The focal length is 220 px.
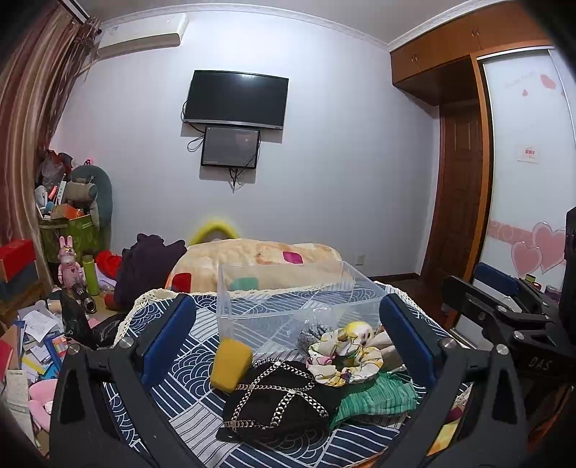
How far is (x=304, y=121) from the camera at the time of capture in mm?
1580

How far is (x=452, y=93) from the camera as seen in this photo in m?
1.40

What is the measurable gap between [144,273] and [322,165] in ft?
4.85

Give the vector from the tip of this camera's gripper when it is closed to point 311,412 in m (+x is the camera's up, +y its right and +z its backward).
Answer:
(-0.119, 0.020, -0.012)

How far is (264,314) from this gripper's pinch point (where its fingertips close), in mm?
146

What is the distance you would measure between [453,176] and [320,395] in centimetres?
241.0

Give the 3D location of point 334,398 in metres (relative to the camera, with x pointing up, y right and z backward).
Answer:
(-0.159, 0.044, -0.166)

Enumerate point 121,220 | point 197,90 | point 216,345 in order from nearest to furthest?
point 216,345 → point 197,90 → point 121,220

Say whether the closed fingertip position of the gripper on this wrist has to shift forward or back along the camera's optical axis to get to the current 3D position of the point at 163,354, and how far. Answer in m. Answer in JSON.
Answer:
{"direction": "back", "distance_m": 0.059}

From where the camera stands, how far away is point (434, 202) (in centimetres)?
204.2

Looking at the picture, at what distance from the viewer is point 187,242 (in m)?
1.58

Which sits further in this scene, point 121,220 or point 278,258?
point 121,220

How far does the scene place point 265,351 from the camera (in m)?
0.28

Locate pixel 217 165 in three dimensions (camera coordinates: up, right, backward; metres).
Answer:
(0.471, -0.493, -1.444)

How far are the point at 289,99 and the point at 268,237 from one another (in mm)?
1117

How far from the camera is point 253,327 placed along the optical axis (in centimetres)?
25.7

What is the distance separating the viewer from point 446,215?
1864 millimetres

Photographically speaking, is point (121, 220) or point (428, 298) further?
point (428, 298)

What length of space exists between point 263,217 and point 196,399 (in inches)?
60.56

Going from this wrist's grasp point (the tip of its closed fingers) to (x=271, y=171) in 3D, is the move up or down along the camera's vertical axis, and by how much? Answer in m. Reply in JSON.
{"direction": "up", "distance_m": 0.497}

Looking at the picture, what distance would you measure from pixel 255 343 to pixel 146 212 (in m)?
1.59

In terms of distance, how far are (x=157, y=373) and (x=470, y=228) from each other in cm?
230.8

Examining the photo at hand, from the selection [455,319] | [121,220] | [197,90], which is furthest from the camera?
[121,220]

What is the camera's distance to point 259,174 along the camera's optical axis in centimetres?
159.9

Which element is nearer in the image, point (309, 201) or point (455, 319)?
point (455, 319)

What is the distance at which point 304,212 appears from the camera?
69.42 inches

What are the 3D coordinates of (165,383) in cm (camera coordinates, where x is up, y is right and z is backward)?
(-18.7, -15.2, -19.4)
